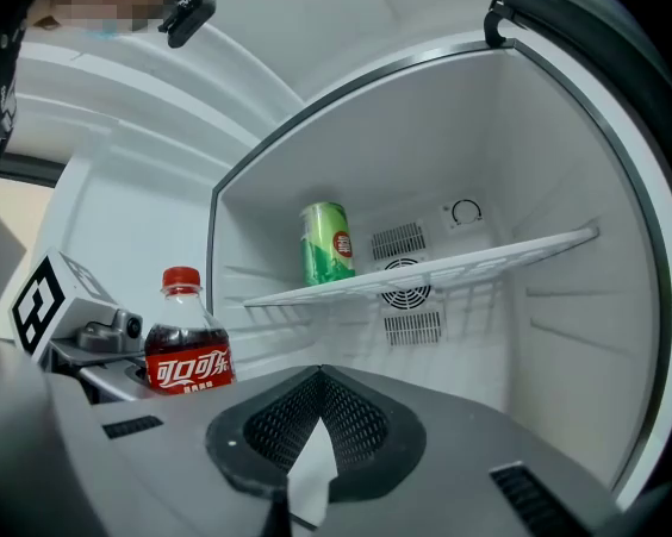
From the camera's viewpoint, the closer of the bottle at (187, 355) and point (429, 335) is the bottle at (187, 355).
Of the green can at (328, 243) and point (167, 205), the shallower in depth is the green can at (328, 243).
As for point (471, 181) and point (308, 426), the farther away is point (471, 181).
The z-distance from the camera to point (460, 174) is 0.226 m.
